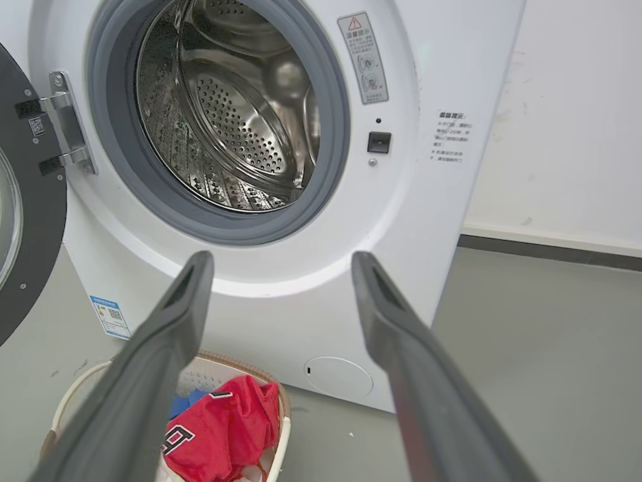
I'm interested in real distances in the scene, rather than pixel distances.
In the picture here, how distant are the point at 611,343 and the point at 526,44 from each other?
0.660 m

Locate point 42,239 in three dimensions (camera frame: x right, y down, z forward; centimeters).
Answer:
(-39.0, -0.2, 44.2)

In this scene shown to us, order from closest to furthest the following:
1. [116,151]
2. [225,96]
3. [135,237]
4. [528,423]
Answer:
1. [116,151]
2. [135,237]
3. [528,423]
4. [225,96]

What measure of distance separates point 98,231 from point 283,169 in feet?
1.404

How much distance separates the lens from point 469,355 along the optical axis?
75.6cm

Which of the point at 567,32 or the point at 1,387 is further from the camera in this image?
the point at 567,32

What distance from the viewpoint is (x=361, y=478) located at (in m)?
0.546

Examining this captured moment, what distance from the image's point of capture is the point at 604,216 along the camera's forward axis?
956 mm

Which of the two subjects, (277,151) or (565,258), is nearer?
(277,151)

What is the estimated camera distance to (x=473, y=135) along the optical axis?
34.0 centimetres

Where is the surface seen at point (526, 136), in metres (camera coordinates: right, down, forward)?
(0.484, -0.248, 0.891)

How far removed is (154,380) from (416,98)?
337 mm

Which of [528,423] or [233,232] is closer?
[233,232]

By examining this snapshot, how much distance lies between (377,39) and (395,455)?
586mm

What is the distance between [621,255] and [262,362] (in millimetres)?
986

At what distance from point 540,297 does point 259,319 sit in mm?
722

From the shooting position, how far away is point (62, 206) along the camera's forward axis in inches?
17.91

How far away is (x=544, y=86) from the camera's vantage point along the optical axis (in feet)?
2.717

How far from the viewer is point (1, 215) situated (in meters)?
0.397

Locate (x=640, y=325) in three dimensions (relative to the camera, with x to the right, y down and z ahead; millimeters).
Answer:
(713, 189, 846)

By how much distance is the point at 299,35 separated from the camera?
33.6cm

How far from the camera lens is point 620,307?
0.892 m

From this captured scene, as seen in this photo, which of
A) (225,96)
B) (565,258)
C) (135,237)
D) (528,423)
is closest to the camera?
(135,237)
